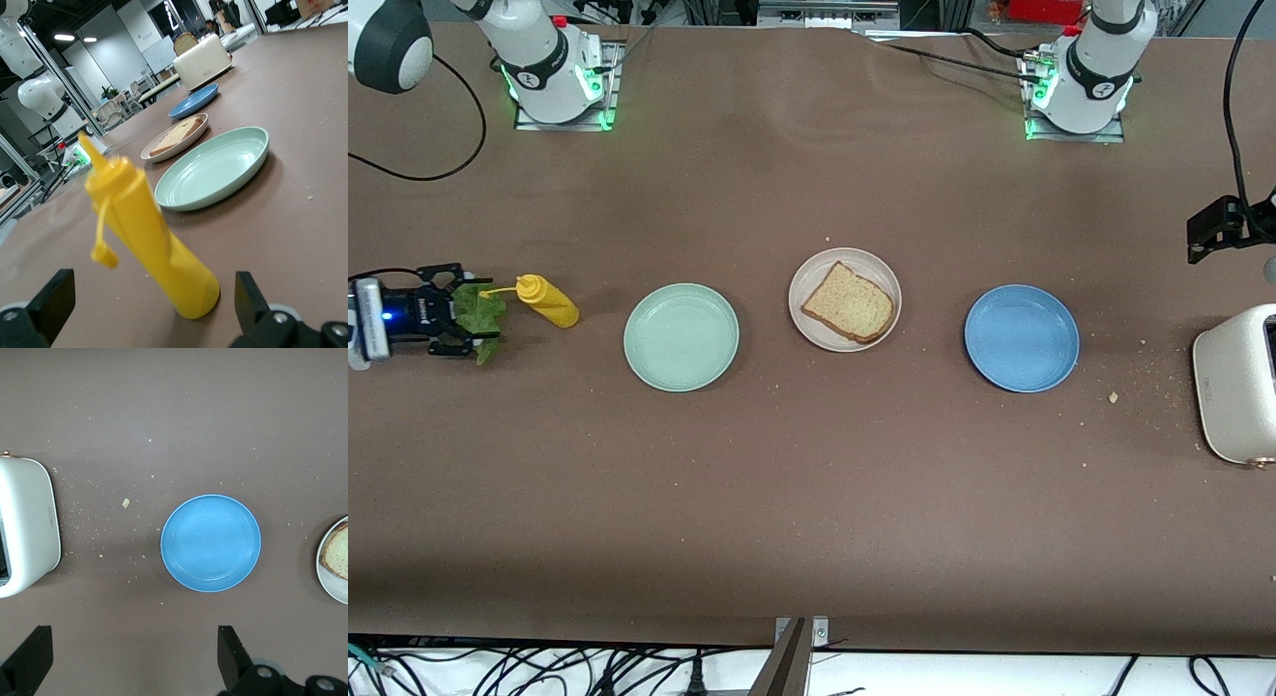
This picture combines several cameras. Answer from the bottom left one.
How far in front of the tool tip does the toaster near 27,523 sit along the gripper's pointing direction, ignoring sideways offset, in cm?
28.0 cm
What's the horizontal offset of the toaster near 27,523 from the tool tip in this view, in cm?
18.9 cm to the left
